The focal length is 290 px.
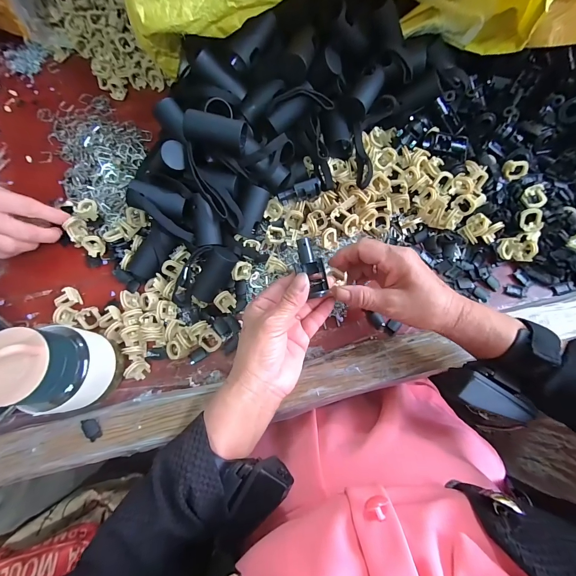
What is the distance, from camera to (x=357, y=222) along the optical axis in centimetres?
35.6

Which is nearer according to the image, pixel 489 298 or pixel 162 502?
pixel 162 502

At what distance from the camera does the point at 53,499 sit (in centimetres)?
64.8

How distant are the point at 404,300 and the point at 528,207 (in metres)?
0.242

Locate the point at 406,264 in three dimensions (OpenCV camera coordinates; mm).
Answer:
(99, -20, 245)

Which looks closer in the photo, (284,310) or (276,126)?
(284,310)

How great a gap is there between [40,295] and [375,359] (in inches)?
16.19

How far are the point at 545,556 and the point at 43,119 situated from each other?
68.3 centimetres

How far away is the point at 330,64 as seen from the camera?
13.39 inches

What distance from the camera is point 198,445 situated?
0.215 m

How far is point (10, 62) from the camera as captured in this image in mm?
459

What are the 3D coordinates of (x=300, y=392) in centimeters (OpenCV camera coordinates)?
(1.3, 11.1, 31.0)

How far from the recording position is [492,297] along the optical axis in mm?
356

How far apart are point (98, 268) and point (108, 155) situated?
156 mm

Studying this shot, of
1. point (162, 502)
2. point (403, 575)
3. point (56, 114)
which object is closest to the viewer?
point (403, 575)

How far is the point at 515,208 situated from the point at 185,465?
1.452 ft

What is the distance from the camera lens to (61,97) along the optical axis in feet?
1.469

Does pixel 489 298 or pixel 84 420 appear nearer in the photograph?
pixel 84 420

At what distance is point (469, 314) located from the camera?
0.243 metres

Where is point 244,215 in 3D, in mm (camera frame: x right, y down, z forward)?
(-52, -86, 346)

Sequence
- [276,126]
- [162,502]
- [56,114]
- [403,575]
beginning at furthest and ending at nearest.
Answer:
[56,114] → [276,126] → [162,502] → [403,575]

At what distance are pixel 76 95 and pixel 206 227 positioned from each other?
0.342 metres

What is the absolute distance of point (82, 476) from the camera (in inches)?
27.48
